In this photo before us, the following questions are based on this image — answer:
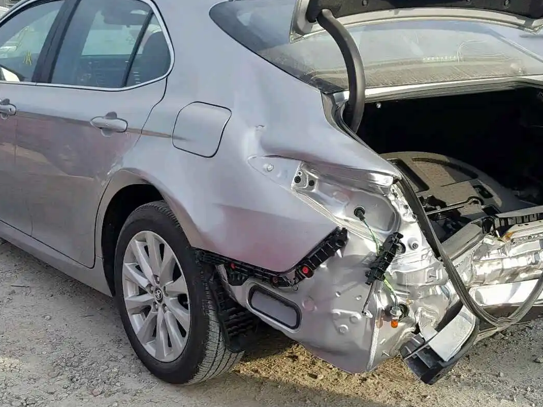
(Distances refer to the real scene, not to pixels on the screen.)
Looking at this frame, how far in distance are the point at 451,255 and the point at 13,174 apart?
244 centimetres

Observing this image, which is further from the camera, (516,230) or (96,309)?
(96,309)

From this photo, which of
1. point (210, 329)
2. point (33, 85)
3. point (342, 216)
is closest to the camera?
point (342, 216)

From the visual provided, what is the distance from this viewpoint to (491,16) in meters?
3.08

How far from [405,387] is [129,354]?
4.15 ft

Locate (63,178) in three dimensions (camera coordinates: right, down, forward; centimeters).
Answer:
(-100, -12, 343)

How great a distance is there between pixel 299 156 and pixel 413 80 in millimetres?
711

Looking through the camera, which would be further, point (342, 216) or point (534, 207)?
point (534, 207)

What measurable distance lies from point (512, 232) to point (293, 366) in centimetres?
112

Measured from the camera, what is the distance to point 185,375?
2.95 m

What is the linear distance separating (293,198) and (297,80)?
0.47 m

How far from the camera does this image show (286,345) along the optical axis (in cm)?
340

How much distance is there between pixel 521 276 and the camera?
9.46 ft

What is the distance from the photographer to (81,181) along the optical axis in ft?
10.8

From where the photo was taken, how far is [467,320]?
2595 millimetres

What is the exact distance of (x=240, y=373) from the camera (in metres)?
3.21

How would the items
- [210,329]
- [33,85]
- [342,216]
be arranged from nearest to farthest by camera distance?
[342,216] → [210,329] → [33,85]

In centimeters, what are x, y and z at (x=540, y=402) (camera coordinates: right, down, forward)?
(111, 83, 303)

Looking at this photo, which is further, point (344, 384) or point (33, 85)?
point (33, 85)

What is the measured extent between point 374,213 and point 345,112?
39 centimetres

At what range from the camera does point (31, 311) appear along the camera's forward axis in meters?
3.79

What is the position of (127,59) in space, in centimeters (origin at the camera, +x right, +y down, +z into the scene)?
(-66, -66, 326)

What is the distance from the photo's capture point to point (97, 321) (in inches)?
146
